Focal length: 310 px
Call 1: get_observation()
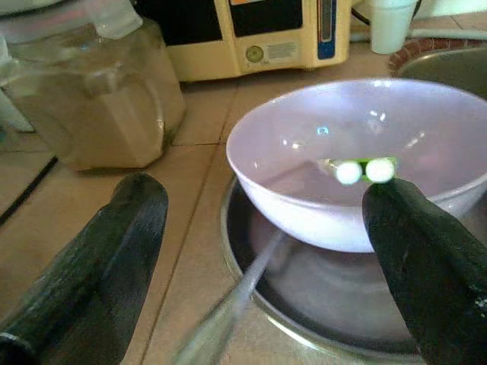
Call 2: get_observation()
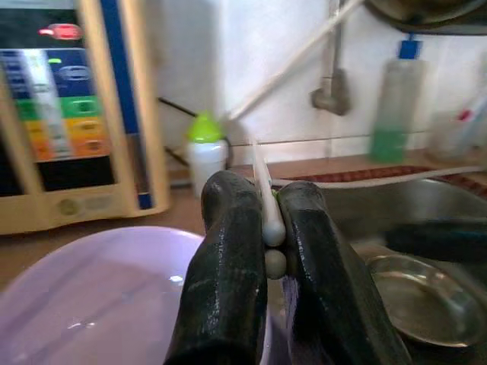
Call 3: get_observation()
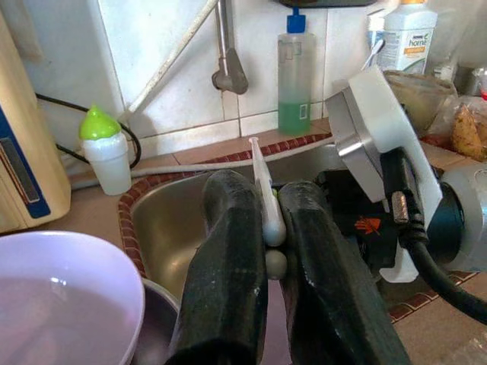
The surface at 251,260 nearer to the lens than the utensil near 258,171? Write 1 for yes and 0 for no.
1
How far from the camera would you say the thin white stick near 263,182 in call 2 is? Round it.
11 cm
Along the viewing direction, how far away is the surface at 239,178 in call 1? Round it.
16 cm
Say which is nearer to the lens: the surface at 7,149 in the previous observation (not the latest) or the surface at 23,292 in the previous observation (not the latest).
the surface at 23,292 in the previous observation (not the latest)
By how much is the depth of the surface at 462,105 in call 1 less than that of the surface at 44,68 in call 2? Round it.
8 cm
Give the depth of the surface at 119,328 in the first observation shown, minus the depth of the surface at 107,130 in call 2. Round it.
-23 cm
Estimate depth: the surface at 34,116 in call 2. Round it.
27 cm
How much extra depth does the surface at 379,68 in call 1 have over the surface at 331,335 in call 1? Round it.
20 cm
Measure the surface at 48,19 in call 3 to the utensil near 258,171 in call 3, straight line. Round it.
42 cm
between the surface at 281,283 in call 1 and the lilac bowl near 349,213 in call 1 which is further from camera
the surface at 281,283 in call 1
